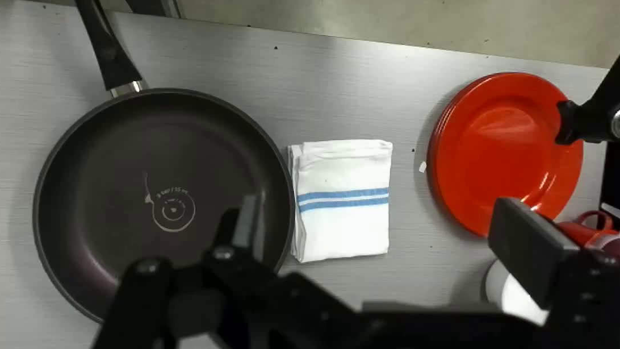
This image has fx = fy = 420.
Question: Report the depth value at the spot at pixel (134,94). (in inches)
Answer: Somewhere near 19.1 inches.

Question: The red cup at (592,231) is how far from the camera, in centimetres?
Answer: I'd say 62.4 centimetres.

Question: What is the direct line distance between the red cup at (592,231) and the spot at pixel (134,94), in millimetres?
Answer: approx 659 millimetres

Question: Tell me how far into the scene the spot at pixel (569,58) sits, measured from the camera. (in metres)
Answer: 1.684 metres from the camera.

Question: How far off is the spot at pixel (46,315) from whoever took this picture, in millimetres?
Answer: Somewhere near 538 millimetres.

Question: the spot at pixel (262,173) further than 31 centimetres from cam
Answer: Yes

